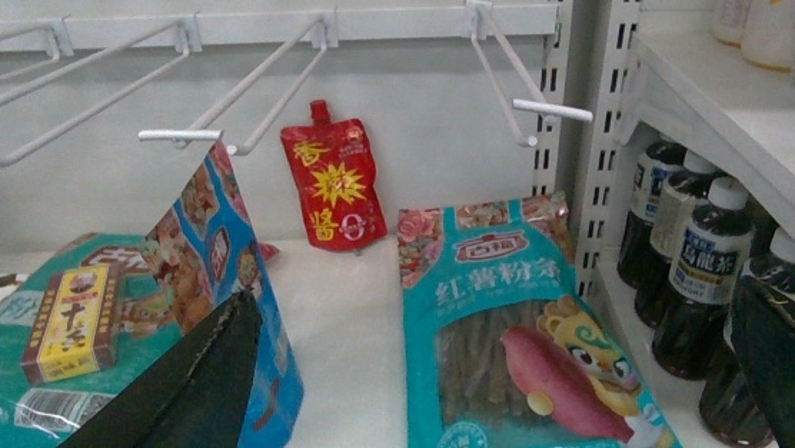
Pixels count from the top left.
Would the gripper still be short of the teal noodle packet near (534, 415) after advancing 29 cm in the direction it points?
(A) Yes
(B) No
B
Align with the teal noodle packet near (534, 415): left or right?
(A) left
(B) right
B
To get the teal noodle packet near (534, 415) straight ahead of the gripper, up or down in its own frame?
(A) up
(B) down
B
